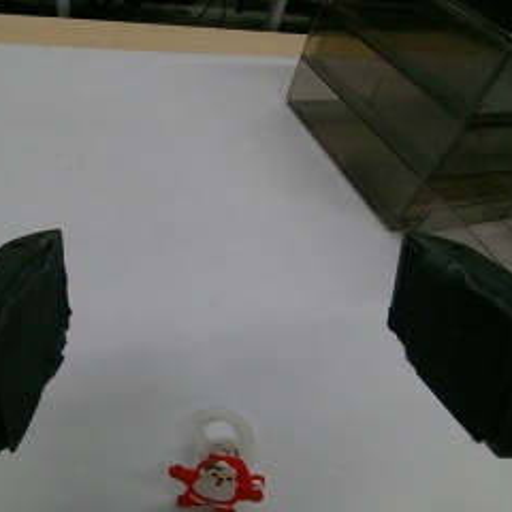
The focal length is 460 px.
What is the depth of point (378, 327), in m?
0.21
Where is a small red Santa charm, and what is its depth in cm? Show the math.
Location: (220, 483)
Opposite edges: (184, 482), (263, 482)
Size in the image = 263 - 184 = 79 px
Real size ≈ 2.4 cm
Depth = focal length * real size / size in the image = 460 * 2.4 / 79 = 14.0 cm
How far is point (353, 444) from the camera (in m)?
0.17
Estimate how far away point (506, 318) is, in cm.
7.3
